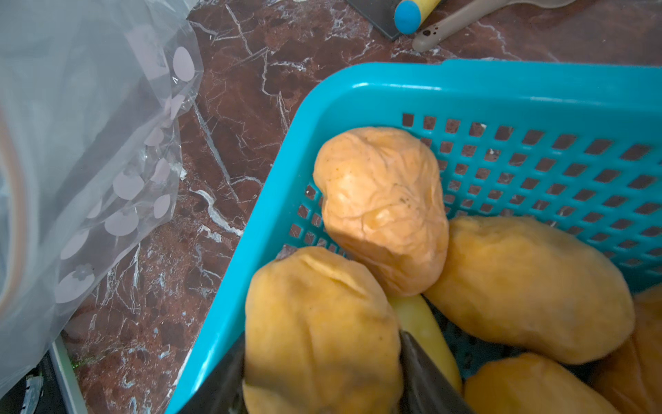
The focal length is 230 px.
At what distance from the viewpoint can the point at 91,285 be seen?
0.291m

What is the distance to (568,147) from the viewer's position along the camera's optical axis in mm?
97

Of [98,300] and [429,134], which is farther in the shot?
[98,300]

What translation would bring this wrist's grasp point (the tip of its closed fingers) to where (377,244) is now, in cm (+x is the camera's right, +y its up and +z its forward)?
(2.4, 3.6, 0.8)

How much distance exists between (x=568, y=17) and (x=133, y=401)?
51.1 centimetres

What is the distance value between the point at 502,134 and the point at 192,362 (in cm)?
17.1

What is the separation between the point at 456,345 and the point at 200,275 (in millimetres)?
235

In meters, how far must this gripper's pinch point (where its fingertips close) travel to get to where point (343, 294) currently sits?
0.029

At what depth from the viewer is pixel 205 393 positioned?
6.4 cm

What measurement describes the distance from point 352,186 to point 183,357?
0.777 feet

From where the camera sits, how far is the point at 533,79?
89 millimetres

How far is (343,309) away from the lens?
77 millimetres

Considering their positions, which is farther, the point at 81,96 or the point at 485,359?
the point at 81,96

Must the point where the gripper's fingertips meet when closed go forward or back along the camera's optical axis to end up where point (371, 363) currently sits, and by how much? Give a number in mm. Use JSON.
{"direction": "back", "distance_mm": 22}

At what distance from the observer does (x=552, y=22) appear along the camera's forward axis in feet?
0.655

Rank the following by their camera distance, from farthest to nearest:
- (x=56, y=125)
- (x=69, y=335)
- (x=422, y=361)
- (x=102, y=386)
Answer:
(x=56, y=125) > (x=69, y=335) > (x=102, y=386) > (x=422, y=361)

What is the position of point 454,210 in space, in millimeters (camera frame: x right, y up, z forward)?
(91, -1, 160)

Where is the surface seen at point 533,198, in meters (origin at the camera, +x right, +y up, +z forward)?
(0.112, 0.005, 0.124)

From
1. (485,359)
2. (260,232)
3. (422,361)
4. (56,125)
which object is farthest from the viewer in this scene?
(56,125)

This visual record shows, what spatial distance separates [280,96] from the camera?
0.278m

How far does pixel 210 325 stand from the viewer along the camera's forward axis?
0.339 ft

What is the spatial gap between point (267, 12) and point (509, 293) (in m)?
0.411

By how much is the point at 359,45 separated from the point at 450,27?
91 millimetres

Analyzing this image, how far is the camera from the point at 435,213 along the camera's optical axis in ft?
0.362

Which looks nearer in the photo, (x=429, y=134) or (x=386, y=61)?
(x=429, y=134)

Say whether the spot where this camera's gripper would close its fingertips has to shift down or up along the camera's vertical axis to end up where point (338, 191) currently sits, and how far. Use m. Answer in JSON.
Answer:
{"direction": "up", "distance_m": 0.058}

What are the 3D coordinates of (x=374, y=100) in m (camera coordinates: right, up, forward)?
(0.026, 0.052, 0.118)
